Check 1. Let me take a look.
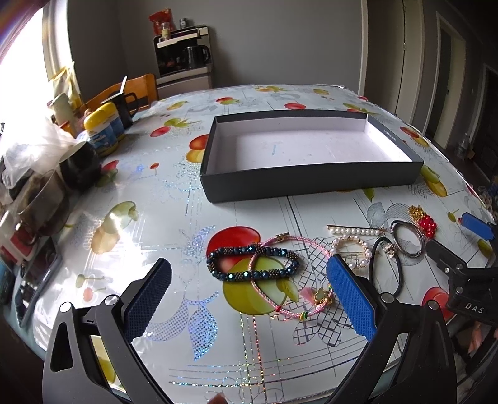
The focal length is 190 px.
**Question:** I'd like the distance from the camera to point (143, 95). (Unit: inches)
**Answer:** I'd estimate 24.3 inches.

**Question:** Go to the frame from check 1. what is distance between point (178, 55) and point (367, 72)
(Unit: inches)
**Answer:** About 71.9 inches.

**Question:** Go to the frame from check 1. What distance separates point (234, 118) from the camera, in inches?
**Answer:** It's roughly 11.8 inches from the lens.

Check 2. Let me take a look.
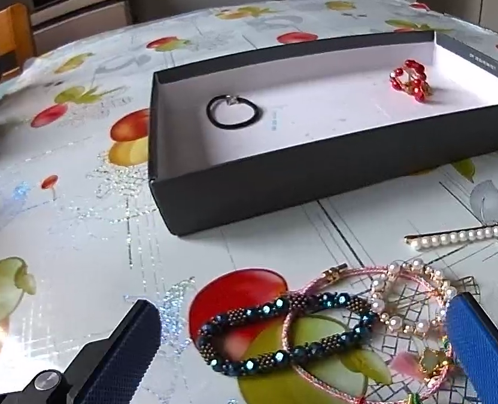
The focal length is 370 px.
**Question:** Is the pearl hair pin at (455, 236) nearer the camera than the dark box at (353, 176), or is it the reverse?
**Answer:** That's the pearl hair pin.

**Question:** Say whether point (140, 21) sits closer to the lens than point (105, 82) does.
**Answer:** no

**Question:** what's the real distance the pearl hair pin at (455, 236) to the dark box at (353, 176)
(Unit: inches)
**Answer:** Estimated: 2.7 inches.

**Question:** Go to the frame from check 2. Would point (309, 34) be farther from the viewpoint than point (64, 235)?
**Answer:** yes

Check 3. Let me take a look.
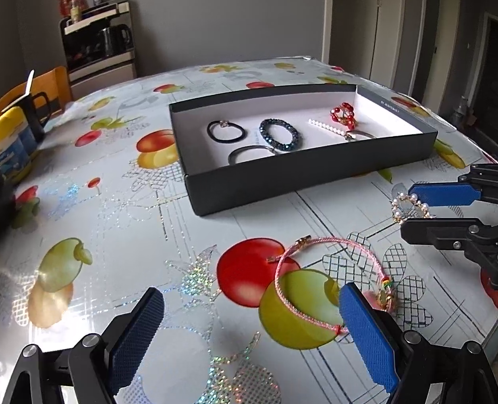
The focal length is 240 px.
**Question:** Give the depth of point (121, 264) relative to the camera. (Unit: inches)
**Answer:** Depth: 6.2 inches.

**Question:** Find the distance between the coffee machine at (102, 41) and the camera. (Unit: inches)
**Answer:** About 35.4 inches from the camera.

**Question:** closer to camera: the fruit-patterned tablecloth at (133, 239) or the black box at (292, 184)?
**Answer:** It's the fruit-patterned tablecloth.

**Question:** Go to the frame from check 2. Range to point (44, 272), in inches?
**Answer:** Somewhere near 7.8 inches.

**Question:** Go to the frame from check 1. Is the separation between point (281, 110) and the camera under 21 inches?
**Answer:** yes

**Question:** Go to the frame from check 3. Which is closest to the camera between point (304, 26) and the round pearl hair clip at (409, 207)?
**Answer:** The round pearl hair clip at (409, 207) is closer to the camera.

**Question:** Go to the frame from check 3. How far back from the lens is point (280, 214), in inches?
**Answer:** 7.4 inches.

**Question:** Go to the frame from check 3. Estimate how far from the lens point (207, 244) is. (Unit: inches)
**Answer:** 6.7 inches.

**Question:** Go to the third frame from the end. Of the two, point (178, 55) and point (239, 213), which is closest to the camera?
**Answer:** I'd say point (239, 213).

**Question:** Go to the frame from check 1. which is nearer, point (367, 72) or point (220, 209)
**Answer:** Pretty sure it's point (220, 209).

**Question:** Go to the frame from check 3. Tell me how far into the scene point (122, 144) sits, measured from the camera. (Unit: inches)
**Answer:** Somewhere near 11.6 inches.

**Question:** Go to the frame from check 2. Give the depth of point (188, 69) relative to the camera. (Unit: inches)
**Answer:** About 12.1 inches from the camera.

